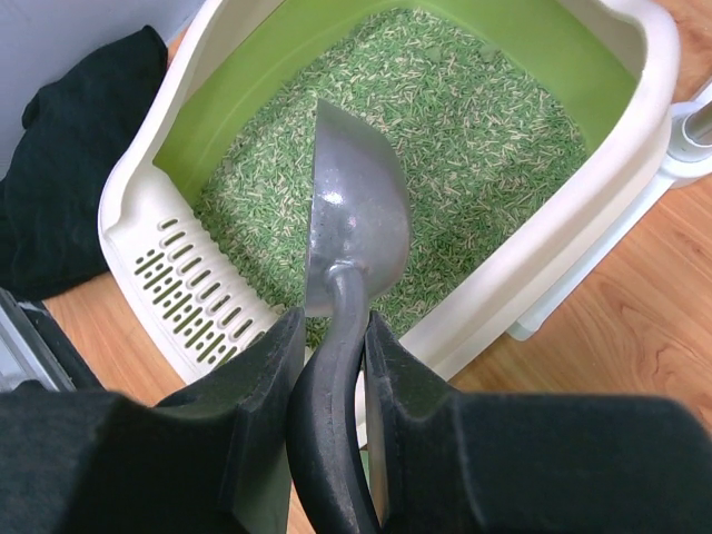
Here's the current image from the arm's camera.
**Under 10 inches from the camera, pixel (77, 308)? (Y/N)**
N

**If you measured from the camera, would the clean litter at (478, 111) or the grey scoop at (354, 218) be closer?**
the grey scoop

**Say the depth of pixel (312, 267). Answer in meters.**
0.148 meters

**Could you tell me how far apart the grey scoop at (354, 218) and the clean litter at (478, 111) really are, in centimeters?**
24.5 centimeters

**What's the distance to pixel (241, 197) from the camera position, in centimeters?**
36.5 centimeters

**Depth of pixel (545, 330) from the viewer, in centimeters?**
33.4 centimeters

